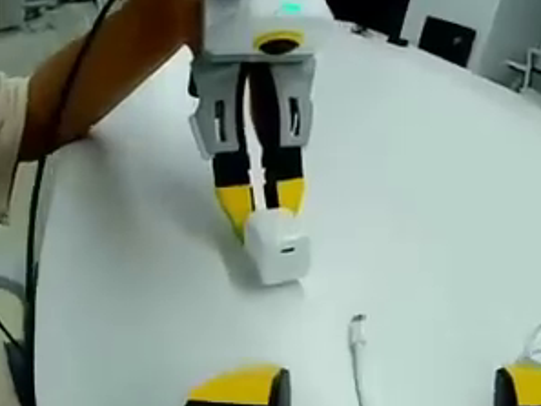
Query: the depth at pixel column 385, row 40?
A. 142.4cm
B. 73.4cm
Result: A. 142.4cm
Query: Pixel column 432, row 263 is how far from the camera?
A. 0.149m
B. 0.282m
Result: B. 0.282m
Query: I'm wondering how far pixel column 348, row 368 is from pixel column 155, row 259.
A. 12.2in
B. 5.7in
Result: B. 5.7in
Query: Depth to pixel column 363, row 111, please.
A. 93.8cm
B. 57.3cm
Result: B. 57.3cm
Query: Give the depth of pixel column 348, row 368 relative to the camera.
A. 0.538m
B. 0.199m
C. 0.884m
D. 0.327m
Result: B. 0.199m
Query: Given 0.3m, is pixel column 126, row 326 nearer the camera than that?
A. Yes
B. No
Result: A. Yes
